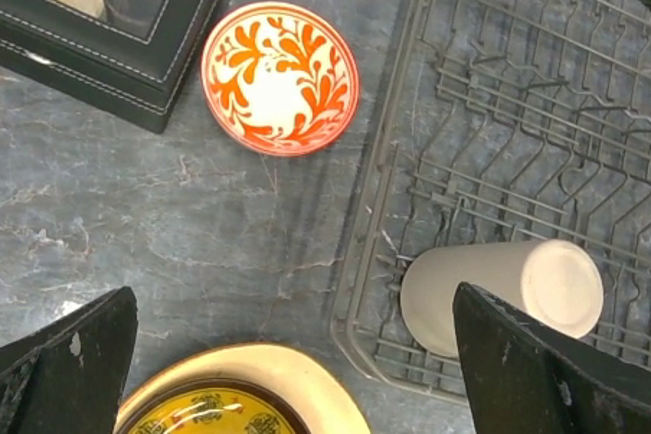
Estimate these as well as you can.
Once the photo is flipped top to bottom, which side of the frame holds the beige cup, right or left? right
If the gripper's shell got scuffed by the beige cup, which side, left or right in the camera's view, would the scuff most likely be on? right
